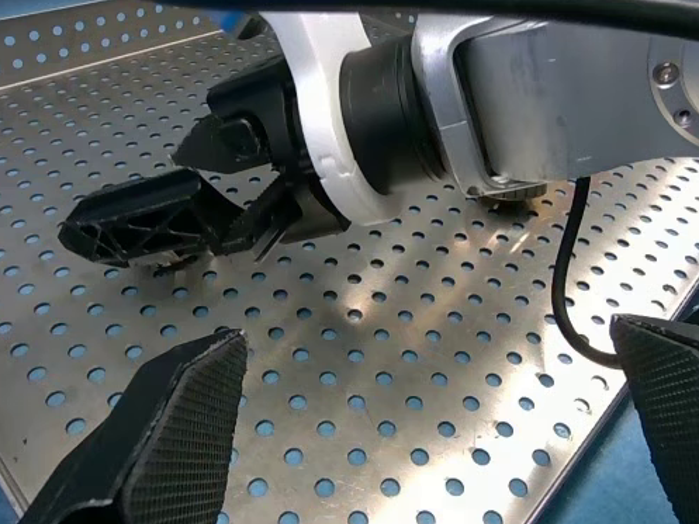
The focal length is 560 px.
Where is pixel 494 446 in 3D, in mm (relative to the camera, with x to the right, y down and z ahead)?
(55, 70, 208)

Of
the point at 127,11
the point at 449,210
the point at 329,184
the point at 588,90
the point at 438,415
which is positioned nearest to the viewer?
the point at 588,90

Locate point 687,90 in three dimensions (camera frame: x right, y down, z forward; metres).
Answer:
(0.077, -0.039, 0.122)

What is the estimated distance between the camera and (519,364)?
9.26 inches

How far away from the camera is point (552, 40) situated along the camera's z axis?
0.423 ft

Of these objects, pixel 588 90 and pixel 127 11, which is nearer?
pixel 588 90

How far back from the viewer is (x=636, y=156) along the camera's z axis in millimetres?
138

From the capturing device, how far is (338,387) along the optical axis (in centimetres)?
22.3

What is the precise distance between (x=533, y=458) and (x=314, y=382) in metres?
0.089

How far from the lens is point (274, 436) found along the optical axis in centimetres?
20.8

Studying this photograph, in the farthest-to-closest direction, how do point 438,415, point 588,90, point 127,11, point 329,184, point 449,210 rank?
point 127,11
point 449,210
point 438,415
point 329,184
point 588,90

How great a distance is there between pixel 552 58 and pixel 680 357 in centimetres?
8.1

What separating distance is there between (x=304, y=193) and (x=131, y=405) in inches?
4.68

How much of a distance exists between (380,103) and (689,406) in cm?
11.4

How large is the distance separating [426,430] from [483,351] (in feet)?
0.154

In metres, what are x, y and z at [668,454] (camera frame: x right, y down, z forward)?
(0.049, 0.030, 0.083)

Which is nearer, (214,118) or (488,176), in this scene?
(488,176)

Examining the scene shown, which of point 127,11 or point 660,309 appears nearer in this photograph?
point 660,309

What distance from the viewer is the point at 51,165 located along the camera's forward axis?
0.315 metres

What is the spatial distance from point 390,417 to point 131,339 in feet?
0.365

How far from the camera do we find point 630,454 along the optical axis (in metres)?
0.205

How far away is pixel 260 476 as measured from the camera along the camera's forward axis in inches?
7.76

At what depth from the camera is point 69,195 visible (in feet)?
0.975
